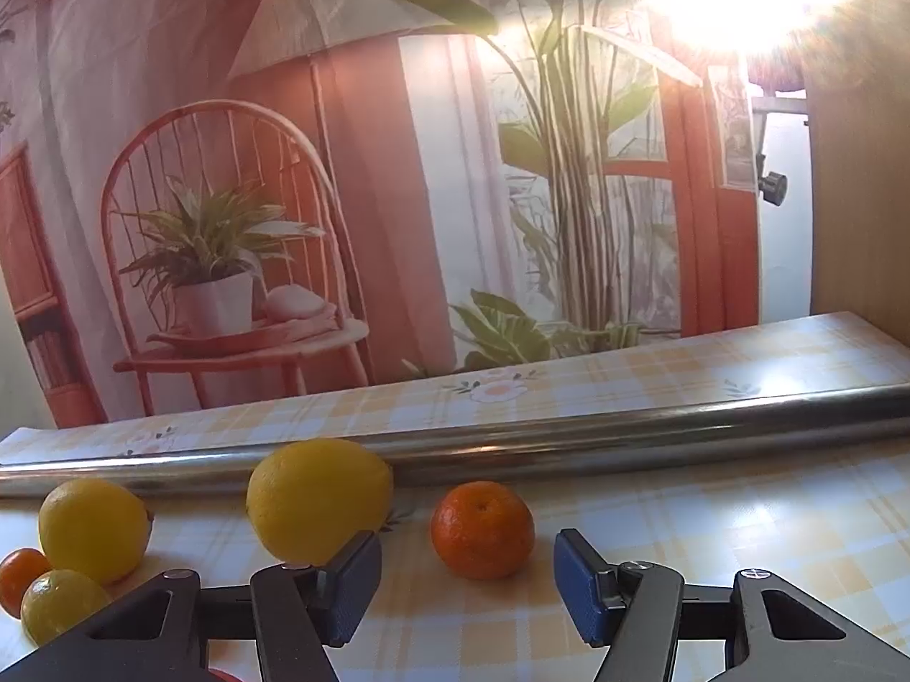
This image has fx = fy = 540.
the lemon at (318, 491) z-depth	203 millimetres
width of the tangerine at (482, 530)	40 millimetres
